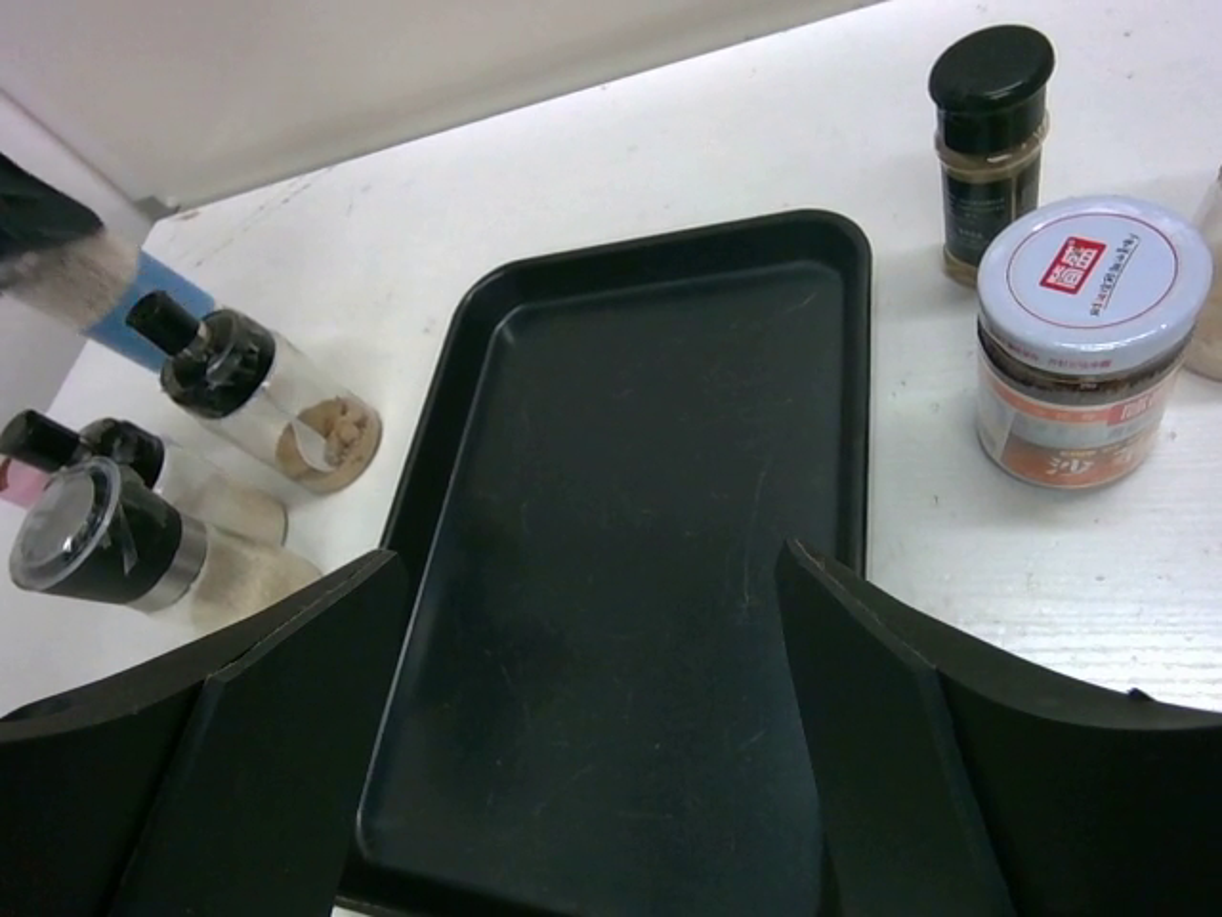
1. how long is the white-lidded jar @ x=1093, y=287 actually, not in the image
~0.104 m
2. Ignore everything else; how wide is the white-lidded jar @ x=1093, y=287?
~0.062 m
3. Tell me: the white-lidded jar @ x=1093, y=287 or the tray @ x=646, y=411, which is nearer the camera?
the white-lidded jar
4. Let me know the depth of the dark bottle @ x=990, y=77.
~0.266 m
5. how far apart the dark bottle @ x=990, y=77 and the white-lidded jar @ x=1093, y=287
~0.097 m
